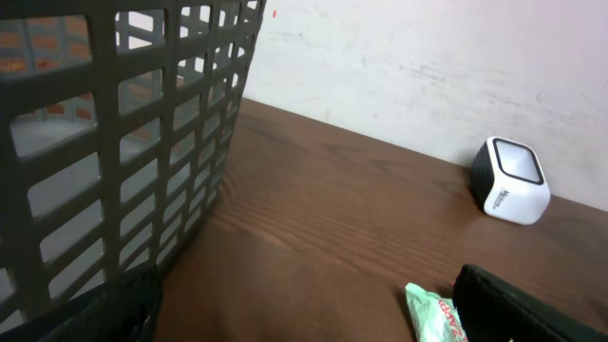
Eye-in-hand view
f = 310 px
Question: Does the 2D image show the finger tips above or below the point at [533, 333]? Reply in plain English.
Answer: The finger tips appear above the point at [533, 333] in the 2D image.

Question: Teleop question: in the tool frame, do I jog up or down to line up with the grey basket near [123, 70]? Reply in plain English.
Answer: For pointing at the grey basket near [123, 70], the required vertical shift in the gripper's frame is up.

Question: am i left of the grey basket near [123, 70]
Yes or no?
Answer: No.

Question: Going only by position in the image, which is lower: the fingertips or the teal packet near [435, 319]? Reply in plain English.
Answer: The teal packet near [435, 319] is lower in the image.

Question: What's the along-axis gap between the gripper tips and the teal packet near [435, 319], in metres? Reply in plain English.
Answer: In the pointing direction, the distance still to close between the jaws and the teal packet near [435, 319] is 0.108 metres.

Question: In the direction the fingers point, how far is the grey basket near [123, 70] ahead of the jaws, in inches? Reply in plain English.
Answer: Depth-wise, along the approach, the grey basket near [123, 70] lies in front of the fingers by 1.7 inches.

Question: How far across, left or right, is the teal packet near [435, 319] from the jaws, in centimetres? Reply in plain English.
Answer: The horizontal offset in the image from the tool tip to the teal packet near [435, 319] is 11.1 centimetres to the right.

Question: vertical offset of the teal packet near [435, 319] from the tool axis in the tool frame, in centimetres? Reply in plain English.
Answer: The up/down offset of the teal packet near [435, 319] from the tool axis, in the tool frame, is 15.6 centimetres down.

